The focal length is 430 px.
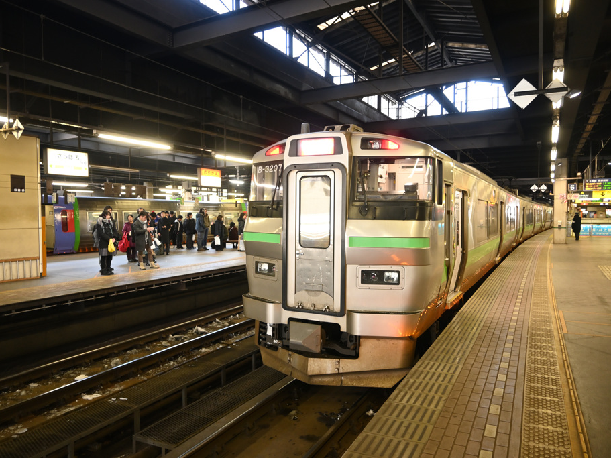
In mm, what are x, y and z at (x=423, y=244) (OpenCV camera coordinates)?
(1321, 173, 4809)

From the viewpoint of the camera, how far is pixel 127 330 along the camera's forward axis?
33.5ft

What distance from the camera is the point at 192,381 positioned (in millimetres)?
6573

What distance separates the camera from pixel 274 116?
637 inches

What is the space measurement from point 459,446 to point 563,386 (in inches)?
82.9

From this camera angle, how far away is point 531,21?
29.8ft

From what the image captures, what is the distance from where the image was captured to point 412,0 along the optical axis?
12203 mm

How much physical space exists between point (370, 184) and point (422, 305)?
1.55 m

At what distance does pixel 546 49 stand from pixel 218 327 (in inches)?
411

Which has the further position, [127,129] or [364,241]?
[127,129]

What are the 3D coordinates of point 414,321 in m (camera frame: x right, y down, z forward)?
(1.25, 1.06, 4.91)

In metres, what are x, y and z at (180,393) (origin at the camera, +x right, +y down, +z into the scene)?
(-1.93, 2.55, 6.79)

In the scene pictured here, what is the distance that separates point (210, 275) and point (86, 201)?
34.4 feet

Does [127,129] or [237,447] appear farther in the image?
[127,129]

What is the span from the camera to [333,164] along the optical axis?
16.6 ft

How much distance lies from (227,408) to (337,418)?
4.87 feet

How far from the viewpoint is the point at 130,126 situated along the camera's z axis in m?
13.9

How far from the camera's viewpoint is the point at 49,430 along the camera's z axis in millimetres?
5492

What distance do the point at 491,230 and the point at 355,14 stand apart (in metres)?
6.36

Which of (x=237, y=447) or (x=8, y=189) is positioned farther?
(x=8, y=189)

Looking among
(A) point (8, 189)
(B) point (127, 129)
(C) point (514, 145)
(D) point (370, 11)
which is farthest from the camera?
(C) point (514, 145)

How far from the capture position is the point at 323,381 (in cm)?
509

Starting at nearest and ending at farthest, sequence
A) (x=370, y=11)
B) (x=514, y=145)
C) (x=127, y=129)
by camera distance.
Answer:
(x=370, y=11)
(x=127, y=129)
(x=514, y=145)
